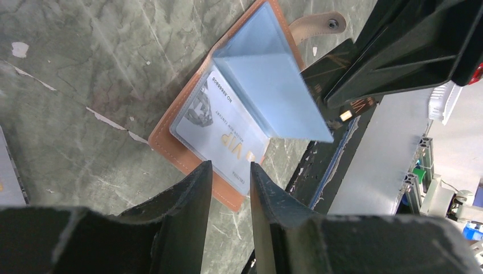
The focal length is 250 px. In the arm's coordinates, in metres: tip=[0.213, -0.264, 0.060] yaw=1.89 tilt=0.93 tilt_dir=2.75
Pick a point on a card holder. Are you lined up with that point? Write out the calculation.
Card holder: pixel (232, 56)
Where the gripper would land if it went straight down: (202, 155)
Error right in the image: about 0.028 m
Error up in the image: about 0.068 m
Image right, in the arm's axes = (cos(yaw), sin(yaw)) = (cos(1.89), sin(1.89)) = (-0.314, 0.949)
Image up, in the arm's axes = (-sin(yaw), cos(yaw)) = (-0.949, -0.314)
Move = error right * image right + error up * image up = 0.028 * (-0.314, 0.949) + 0.068 * (-0.949, -0.314) = (-0.073, 0.005) m
New position = tip + move = (0.213, -0.264) + (-0.073, 0.005) = (0.140, -0.259) m
Distance to move = sqrt((-0.073)^2 + 0.005^2) = 0.073 m
Lined up (within 0.02 m)? 0.073 >= 0.02, so no
